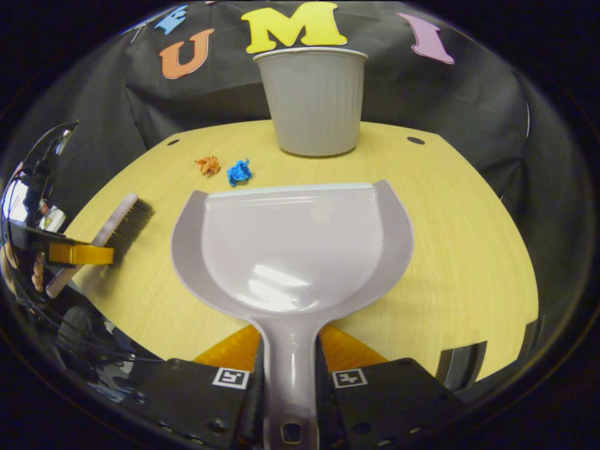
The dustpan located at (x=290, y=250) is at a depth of 17.5 cm.
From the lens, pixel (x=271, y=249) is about 17.6 cm away.
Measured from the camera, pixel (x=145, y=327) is 15.9 cm away.
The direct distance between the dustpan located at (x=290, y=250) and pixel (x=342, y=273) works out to 4.9 cm.
